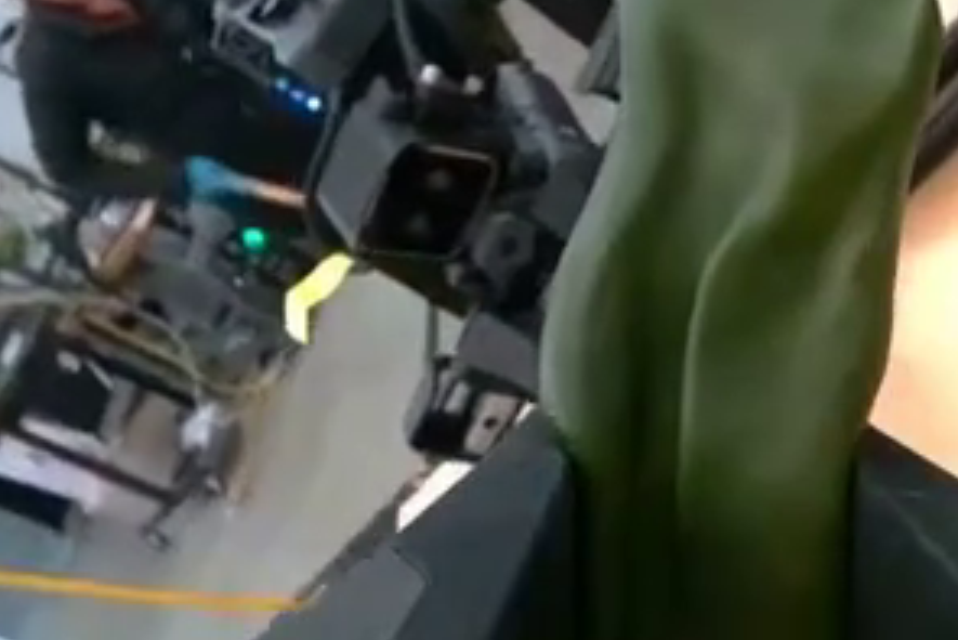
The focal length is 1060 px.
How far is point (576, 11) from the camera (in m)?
1.088
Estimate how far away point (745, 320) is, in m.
0.091
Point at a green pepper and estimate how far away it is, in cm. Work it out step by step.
Pixel: (725, 274)
Opposite edges: (573, 242), (891, 292)
Span in pixels = √((891 − 573)² + (292 − 242)²) = 322 px
Actual span ≈ 2.9 cm
Depth = focal length × actual span / span in pixels = 1060 × 2.9 / 322 = 9.5 cm
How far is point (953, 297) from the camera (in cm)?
55.2
